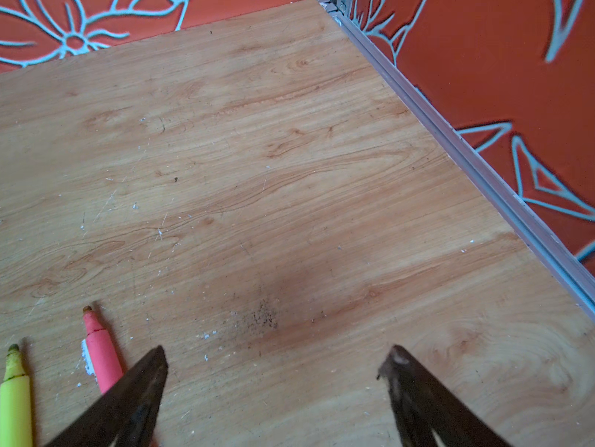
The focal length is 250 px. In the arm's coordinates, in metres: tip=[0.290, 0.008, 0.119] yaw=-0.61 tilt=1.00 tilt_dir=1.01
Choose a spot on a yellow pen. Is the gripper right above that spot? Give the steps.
Yellow pen: pixel (15, 402)
Going straight down, the gripper lands at: (284, 365)
Gap right in the image ≈ -0.187 m
Gap up in the image ≈ -0.019 m
Image right, in the arm's axes = (cos(yaw), sin(yaw)) = (cos(-0.61), sin(-0.61)) = (0.820, -0.573)
Image up, in the arm's axes = (-sin(yaw), cos(yaw)) = (0.573, 0.820)
Move = gap right × image right + gap up × image up = -0.187 × (0.820, -0.573) + (-0.019) × (0.573, 0.820) = (-0.164, 0.092) m
Target = tip + move = (0.290, 0.008) + (-0.164, 0.092) = (0.126, 0.100) m
Length of the move = √((-0.164)² + 0.092²) = 0.188 m
Lined up (within 0.02 m)? 0.188 ≥ 0.02, so no
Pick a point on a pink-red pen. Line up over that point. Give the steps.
Pink-red pen: pixel (102, 356)
Going straight down, the gripper lands at: (284, 365)
Gap right in the image ≈ -0.133 m
Gap up in the image ≈ 0.007 m
Image right, in the arm's axes = (cos(yaw), sin(yaw)) = (cos(-0.61), sin(-0.61)) = (0.820, -0.573)
Image up, in the arm's axes = (-sin(yaw), cos(yaw)) = (0.573, 0.820)
Move = gap right × image right + gap up × image up = -0.133 × (0.820, -0.573) + 0.007 × (0.573, 0.820) = (-0.105, 0.082) m
Target = tip + move = (0.290, 0.008) + (-0.105, 0.082) = (0.185, 0.090) m
Length of the move = √((-0.105)² + 0.082²) = 0.133 m
Already lined up (within 0.02 m)? 0.133 ≥ 0.02, so no
